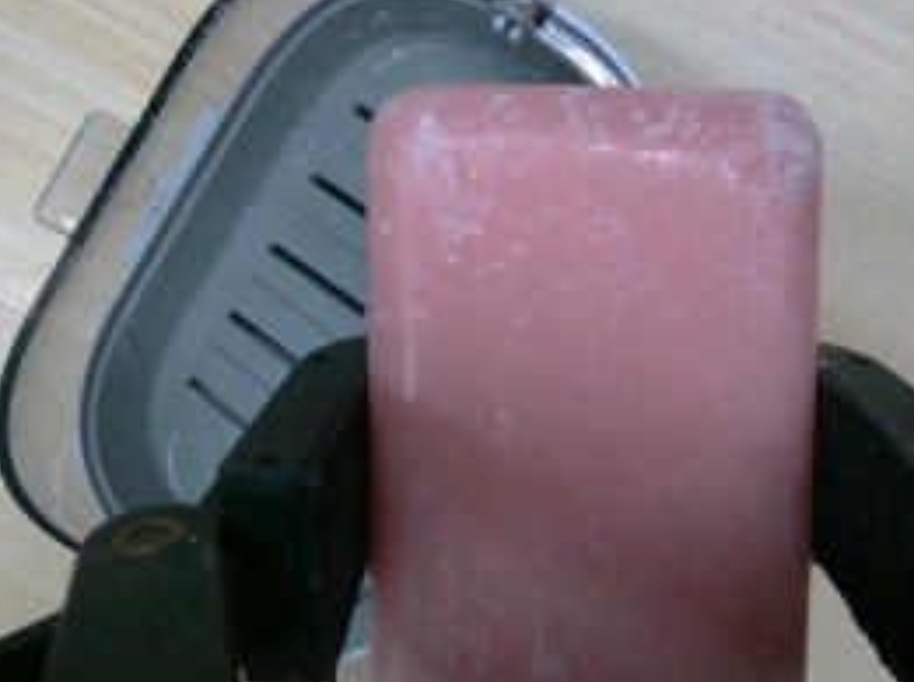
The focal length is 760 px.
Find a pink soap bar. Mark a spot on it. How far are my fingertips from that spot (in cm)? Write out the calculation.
Where the fingertips would meet: pixel (576, 404), depth: about 11.2 cm
Pink soap bar: pixel (593, 215), depth: about 7.6 cm
Ahead = object depth - fingertip depth = 7.6 - 11.2 = -3.6 cm
Right of the fingertips: about -0.1 cm
Down from the fingertips: about -2.1 cm
Total distance = sqrt(ahead^2 + right^2 + down^2) = sqrt((-3.6)^2 + (-0.1)^2 + (-2.1)^2) = 4.2 cm
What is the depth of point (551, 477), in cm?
7.8
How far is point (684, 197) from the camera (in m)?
0.075
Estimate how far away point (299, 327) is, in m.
0.153
